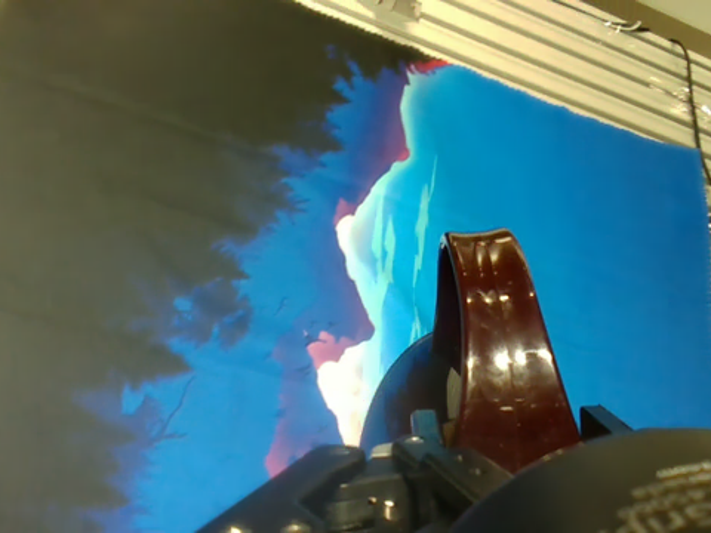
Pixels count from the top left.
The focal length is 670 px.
**Question:** Camera-to-point at (42, 298) range, in inches? Use a full sentence.
**Answer:** The distance from the camera to the point at (42, 298) comes out to 21.7in.

**Question:** In three-dimensional space, how far apart are the point at (313, 200) and the point at (107, 450), in inches? Use a full sentence.
**Answer:** The 3D distance between the point at (313, 200) and the point at (107, 450) comes to 11.5in.

**Question:** Compared to the point at (107, 450), how much farther from the lens is the point at (313, 200), in inches? Use a full sentence.
**Answer:** Depth-wise, the point at (313, 200) exceeds the point at (107, 450) by 6.1in.

**Question:** What's the camera's distance to the point at (123, 444), in inches? Use a full sentence.
**Answer:** The estimated depth of the point at (123, 444) from the camera is 20.5in.

